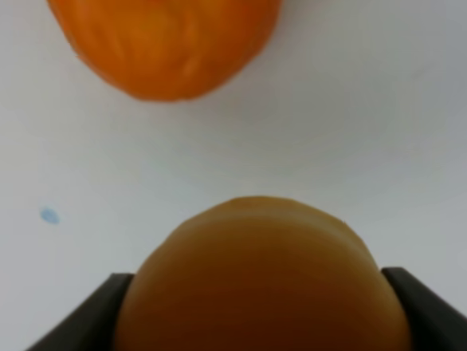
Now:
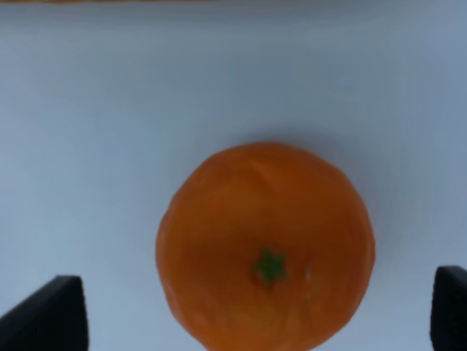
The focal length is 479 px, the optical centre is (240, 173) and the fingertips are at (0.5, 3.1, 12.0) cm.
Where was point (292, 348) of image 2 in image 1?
[202, 65]
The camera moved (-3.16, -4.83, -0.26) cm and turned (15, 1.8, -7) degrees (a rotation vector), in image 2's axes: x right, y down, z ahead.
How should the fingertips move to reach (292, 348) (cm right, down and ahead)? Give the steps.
In image 1: (202, 65)
Lens distortion: small
With the camera's turn undone = (202, 65) rotated by (-15, -1.8, 7) degrees = (193, 187)
Shift in y = 187 − 348 = -161 px
Pixels from centre = 187 − 173 = 14 px
Depth = (focal length × move down − pixels from centre × move ahead) / shift = (479 × (-4.83) − 14 × (-0.26)) / (-161) = (-2313.57 − (-3.64)) / (-161) = -2309.93 / (-161) = 14.3 cm
Right of the camera = (x − centre x) × depth / focal length = (292 − 240) × 14.3 / 479 = 1.6 cm
Down from the camera = (y − centre y) × depth / focal length = (348 − 173) × 14.3 / 479 = 5.2 cm
Offset = (right, down, depth) − fingertips = (1.6, 5.2, 14.3) − (0.5, 3.1, 12.0) = (1.1, 2.1, 2.3) cm
Would the fingertips close on that exact spot? no
